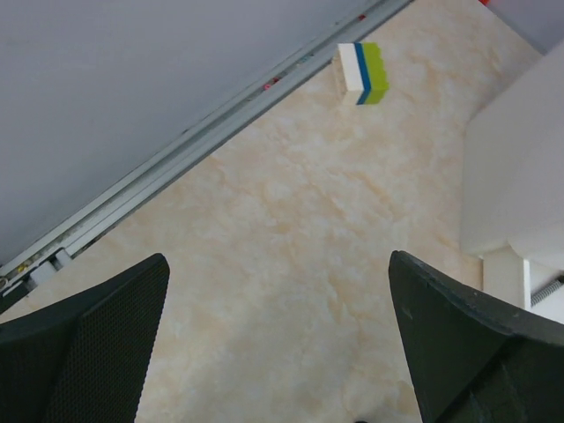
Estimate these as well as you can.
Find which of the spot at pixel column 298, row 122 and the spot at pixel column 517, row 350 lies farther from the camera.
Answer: The spot at pixel column 298, row 122.
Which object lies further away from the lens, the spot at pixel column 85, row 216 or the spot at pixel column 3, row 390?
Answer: The spot at pixel column 85, row 216.
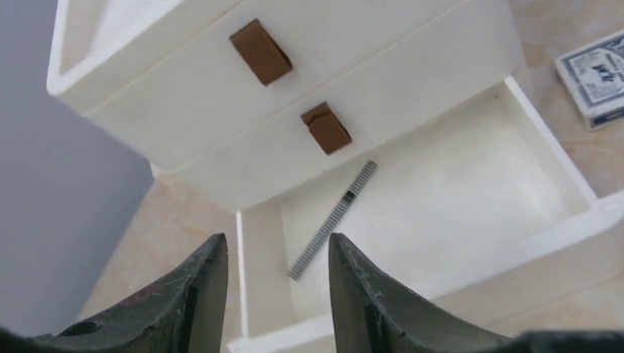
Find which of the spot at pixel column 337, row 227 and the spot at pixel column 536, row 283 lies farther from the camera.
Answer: The spot at pixel column 337, row 227.
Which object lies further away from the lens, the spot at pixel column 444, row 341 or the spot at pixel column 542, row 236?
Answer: The spot at pixel column 542, row 236.
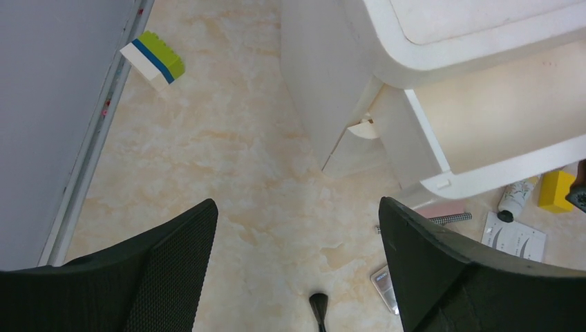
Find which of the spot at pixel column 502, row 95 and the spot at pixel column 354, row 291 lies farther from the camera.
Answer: The spot at pixel column 354, row 291.
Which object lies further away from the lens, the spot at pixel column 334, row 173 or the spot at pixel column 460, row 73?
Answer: The spot at pixel column 334, row 173.
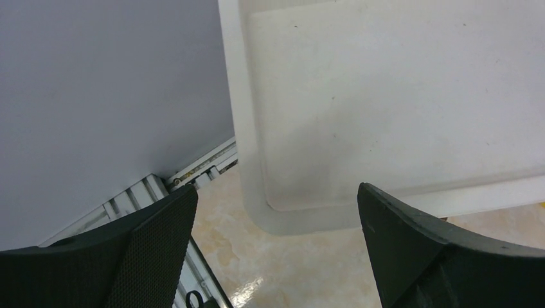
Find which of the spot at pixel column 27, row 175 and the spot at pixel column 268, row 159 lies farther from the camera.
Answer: The spot at pixel column 27, row 175.
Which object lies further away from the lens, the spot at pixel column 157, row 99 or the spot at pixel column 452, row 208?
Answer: The spot at pixel column 157, row 99.
